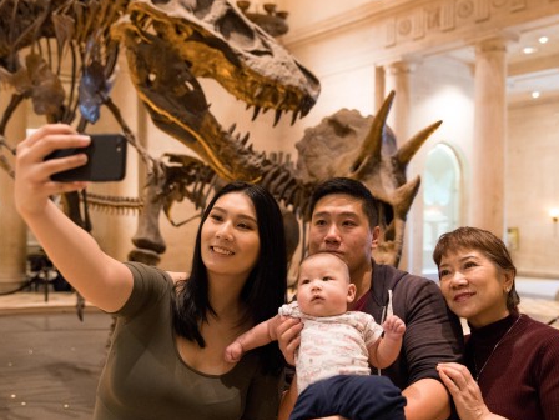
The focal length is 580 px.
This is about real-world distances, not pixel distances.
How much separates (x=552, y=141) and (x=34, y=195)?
61.2ft

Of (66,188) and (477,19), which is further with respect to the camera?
(477,19)

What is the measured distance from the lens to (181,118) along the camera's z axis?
163 inches

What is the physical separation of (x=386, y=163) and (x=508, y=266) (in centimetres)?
204

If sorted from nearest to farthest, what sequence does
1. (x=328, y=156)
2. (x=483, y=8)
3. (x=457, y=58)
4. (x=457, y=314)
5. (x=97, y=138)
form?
(x=97, y=138) → (x=457, y=314) → (x=328, y=156) → (x=483, y=8) → (x=457, y=58)

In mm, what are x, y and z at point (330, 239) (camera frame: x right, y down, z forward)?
(134, 78, 1541)

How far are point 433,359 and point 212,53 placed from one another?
3015 millimetres

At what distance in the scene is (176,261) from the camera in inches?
497

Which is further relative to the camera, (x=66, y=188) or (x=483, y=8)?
(x=483, y=8)

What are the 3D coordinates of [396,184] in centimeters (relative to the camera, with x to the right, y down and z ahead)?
(68, -15, 341)

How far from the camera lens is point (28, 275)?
1204cm

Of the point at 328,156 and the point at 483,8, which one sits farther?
the point at 483,8

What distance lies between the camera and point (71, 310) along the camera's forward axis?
879 centimetres

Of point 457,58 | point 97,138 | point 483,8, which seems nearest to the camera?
point 97,138

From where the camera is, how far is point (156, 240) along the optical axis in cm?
486

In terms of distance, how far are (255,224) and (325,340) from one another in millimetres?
364

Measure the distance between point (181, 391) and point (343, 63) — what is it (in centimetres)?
1193

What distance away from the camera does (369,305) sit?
1552 mm

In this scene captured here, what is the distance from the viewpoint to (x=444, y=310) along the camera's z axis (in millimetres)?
1505

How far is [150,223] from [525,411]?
393 centimetres

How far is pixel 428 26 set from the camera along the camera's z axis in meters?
11.0

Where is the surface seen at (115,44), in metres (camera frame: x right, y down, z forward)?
(-1.39, -1.40, 5.04)

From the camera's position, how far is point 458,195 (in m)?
13.4
